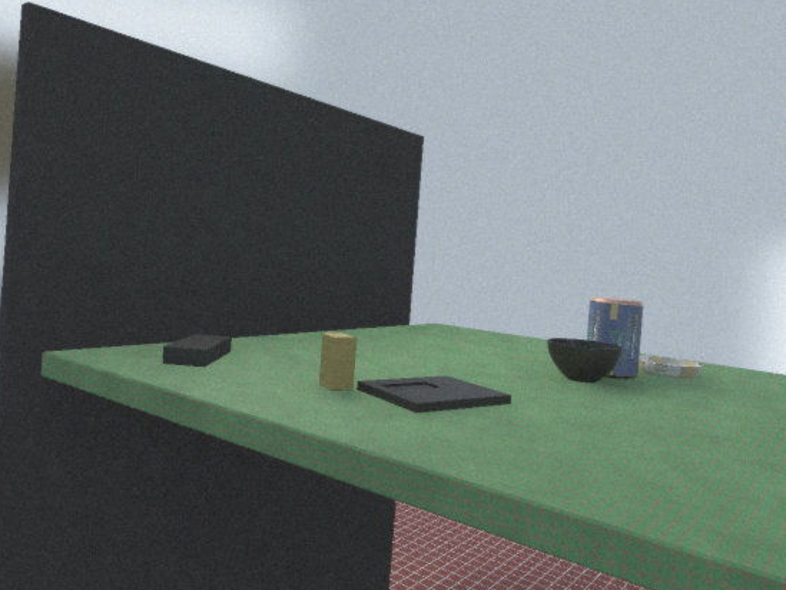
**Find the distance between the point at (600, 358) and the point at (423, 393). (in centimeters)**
29.0

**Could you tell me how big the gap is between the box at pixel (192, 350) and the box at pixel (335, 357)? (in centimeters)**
14.9

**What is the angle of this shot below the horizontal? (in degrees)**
4

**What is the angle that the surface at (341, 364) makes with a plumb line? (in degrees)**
1

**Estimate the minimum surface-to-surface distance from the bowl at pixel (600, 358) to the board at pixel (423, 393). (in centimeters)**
17.1

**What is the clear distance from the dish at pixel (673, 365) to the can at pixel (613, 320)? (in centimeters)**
3.2

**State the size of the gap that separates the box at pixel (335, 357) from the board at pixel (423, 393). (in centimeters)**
0.6

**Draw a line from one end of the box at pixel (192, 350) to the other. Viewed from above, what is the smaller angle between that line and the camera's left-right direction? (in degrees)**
90

